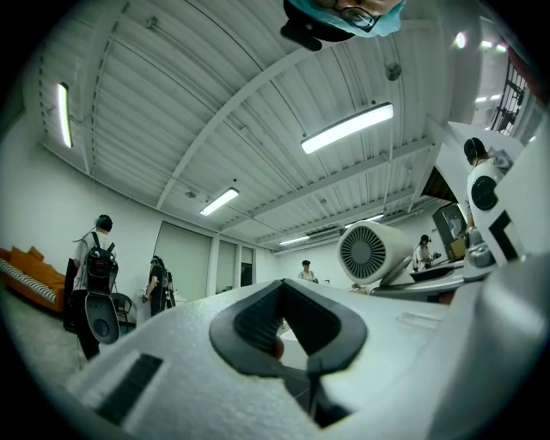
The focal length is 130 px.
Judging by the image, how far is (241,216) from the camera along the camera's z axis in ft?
11.86

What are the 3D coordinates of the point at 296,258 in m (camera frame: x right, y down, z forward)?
(0.785, 1.738, 5.349)

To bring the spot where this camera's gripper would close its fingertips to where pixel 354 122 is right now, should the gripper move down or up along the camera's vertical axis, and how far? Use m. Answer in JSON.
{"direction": "up", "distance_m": 1.158}

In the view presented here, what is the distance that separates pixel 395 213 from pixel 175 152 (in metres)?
6.55

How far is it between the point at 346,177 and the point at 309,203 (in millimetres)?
1212

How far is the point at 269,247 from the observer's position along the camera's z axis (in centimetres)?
562.3

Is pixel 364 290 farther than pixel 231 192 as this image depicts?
Yes

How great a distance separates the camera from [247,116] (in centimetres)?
138.6

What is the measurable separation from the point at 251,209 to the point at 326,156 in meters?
2.18

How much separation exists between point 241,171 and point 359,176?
7.972ft

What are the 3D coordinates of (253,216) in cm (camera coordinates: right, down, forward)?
(-64.6, -1.8, 335.6)

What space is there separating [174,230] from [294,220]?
3.60 meters

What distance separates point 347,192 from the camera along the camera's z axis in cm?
290.4

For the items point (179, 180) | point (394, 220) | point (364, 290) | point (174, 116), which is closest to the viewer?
point (174, 116)

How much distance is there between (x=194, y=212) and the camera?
10.655 ft

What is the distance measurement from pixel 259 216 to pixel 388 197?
3.81 m

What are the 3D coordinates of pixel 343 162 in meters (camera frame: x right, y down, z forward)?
(1.193, -1.013, 2.135)

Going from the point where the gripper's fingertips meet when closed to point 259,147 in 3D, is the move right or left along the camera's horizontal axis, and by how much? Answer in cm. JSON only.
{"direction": "left", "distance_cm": 29.1}

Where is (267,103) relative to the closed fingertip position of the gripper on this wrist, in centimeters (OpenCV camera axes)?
(-14.0, -144.0, 115.3)

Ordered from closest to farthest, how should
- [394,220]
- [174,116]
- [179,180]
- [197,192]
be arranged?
[174,116]
[179,180]
[197,192]
[394,220]

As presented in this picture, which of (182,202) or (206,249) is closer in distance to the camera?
(182,202)

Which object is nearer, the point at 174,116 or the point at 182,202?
the point at 174,116

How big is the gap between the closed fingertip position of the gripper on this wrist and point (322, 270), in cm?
526.2

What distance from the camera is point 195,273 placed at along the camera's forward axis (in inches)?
128.82

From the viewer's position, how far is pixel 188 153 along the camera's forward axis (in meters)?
1.54

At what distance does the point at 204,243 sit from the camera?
3.81 meters

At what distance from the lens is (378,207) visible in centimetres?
317.4
